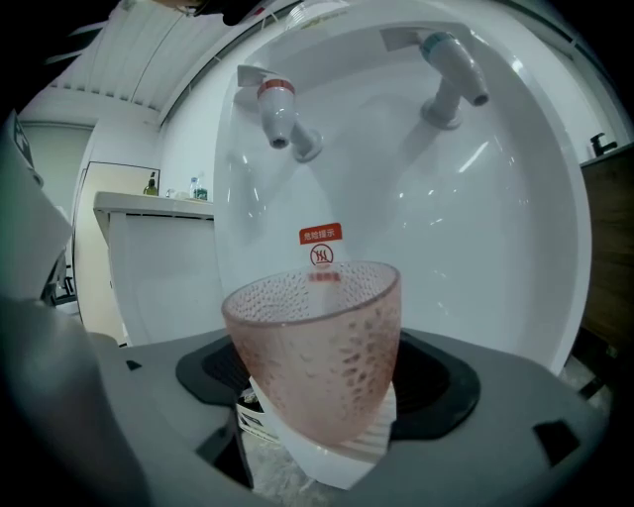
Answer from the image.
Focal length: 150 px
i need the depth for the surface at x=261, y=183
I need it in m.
0.128 m
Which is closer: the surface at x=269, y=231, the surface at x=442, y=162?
the surface at x=442, y=162
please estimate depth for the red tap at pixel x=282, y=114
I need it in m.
0.069 m
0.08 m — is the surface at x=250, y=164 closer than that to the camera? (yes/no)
no
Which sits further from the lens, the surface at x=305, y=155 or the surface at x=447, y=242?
the surface at x=305, y=155
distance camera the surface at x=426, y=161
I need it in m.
0.080 m
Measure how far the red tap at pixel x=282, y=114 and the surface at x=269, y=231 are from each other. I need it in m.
0.088 m
